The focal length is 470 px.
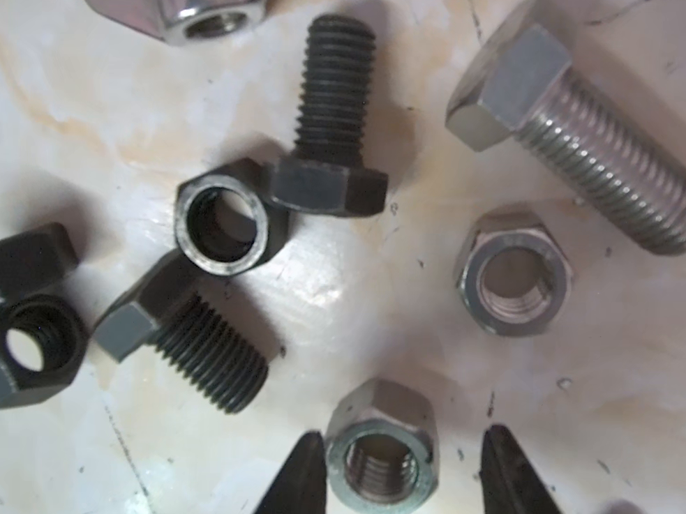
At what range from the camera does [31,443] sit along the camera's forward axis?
0.470 feet

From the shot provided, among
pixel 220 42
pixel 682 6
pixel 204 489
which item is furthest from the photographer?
pixel 204 489

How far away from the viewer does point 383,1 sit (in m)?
0.09

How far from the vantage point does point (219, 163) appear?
10.8 cm

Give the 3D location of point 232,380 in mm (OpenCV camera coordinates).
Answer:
(-23, 24, 109)

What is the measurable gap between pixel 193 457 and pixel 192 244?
0.194ft

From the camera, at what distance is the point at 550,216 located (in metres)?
0.10

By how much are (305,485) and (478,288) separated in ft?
0.15

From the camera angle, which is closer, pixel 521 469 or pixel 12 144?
pixel 521 469

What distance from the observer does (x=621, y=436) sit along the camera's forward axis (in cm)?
10.6

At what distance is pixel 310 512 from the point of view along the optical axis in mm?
88

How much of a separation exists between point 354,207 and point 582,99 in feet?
0.14

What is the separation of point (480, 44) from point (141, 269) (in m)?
0.09

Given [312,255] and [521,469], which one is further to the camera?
[312,255]

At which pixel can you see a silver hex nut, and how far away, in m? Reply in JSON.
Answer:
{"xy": [384, 454], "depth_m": 0.114}

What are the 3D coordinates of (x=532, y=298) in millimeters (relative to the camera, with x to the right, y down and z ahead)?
(40, 8, 96)

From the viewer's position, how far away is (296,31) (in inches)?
3.76

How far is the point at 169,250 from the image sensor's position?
11.7 centimetres
